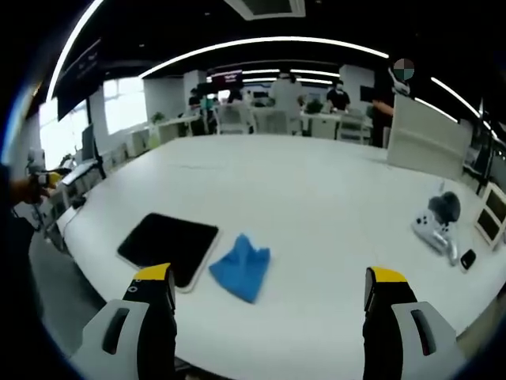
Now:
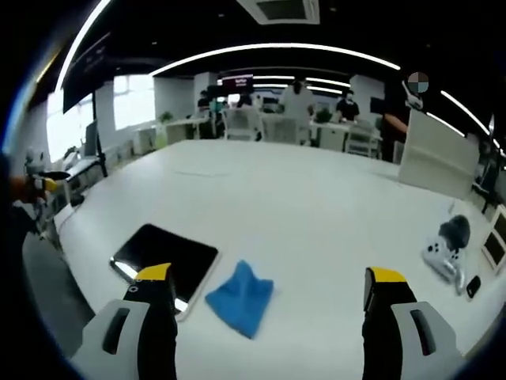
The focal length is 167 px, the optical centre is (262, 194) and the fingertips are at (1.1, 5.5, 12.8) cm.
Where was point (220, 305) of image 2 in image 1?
[223, 273]
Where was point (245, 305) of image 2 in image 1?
[245, 273]
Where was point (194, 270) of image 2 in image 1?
[196, 248]
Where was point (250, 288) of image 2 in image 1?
[249, 257]
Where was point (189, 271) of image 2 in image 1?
[192, 249]
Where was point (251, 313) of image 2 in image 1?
[251, 280]
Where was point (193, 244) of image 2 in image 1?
[195, 225]
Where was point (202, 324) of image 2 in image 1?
[206, 293]
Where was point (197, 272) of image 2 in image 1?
[199, 250]
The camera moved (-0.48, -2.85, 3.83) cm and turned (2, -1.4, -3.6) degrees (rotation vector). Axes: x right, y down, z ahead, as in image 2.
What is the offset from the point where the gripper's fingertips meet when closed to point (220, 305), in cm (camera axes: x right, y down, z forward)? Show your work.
Match in image 1: (223, 273)
Lens distortion: too large to triangulate
Estimated depth: about 19.9 cm
Right of the camera: about -6.0 cm
Down from the camera: about 16.2 cm
From the fingertips = (right, down, depth) - fingertips = (-6.0, 16.2, 19.9) - (1.1, 5.5, 12.8) = (-7.1, 10.7, 7.1) cm
Would the fingertips close on that exact spot? no
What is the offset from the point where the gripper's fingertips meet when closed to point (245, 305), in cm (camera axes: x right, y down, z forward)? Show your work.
Match in image 1: (245, 273)
Lens distortion: too large to triangulate
Estimated depth: about 20.0 cm
Right of the camera: about -2.4 cm
Down from the camera: about 16.0 cm
From the fingertips = (right, down, depth) - fingertips = (-2.4, 16.0, 20.0) - (1.1, 5.5, 12.8) = (-3.5, 10.5, 7.2) cm
Would the fingertips close on that exact spot? no
